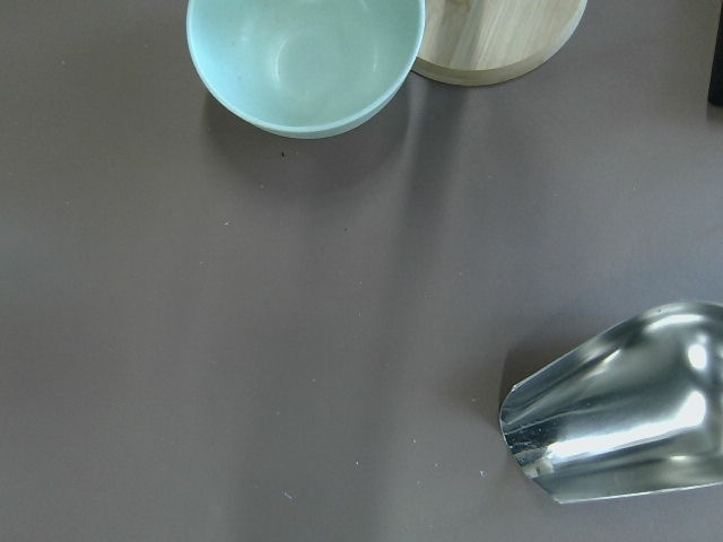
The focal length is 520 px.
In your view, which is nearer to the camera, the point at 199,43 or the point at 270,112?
the point at 199,43

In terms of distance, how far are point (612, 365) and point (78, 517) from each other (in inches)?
13.38

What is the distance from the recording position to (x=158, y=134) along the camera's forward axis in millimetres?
350

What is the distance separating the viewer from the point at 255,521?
0.321 meters

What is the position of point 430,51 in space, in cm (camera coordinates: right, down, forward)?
(4.3, -13.9, 33.4)

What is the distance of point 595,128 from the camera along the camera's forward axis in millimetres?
332

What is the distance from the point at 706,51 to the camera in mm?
332

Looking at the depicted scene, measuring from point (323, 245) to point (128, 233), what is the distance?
13.0 centimetres

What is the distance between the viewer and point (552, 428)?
30.6 cm

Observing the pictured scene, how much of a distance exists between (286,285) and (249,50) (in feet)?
0.500

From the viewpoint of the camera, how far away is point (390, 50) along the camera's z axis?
318 mm

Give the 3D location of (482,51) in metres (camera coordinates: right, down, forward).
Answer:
(0.076, -0.139, 0.332)

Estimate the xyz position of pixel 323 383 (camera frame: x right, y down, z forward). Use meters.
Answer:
(-0.025, 0.071, 0.327)

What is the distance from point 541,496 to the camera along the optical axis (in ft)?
1.023

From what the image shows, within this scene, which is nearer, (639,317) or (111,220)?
(639,317)

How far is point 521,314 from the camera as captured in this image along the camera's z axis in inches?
12.72

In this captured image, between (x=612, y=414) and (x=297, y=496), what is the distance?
19.3 cm

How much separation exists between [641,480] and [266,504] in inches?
8.79

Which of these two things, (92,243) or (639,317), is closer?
(639,317)

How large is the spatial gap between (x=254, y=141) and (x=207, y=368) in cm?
15.1

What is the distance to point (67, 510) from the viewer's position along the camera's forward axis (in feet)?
1.079
